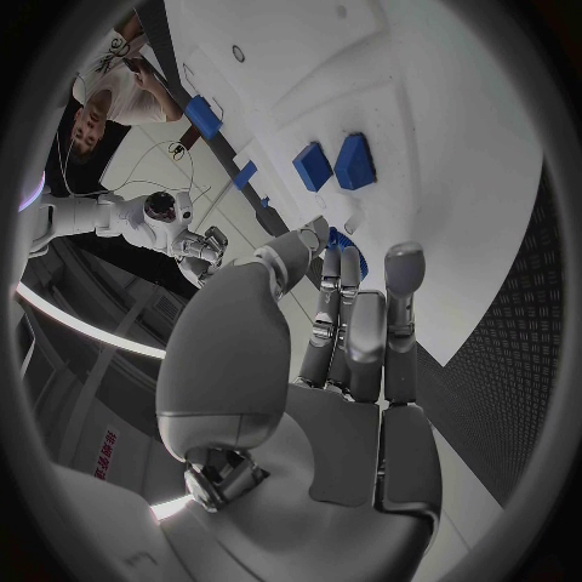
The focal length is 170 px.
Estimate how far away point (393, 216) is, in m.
0.09
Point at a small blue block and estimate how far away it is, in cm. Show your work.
Location: (312, 164)
Endpoints: (303, 149), (323, 184)
Apparent size = sqrt((323 - 303)^2 + (184 - 149)^2) = 40 px
Real size: about 2.3 cm
Distance = focal length * real size / apparent size = 170 * 2.3 / 40 = 9.8 cm
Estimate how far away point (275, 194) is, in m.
0.23
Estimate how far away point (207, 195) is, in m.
1.33
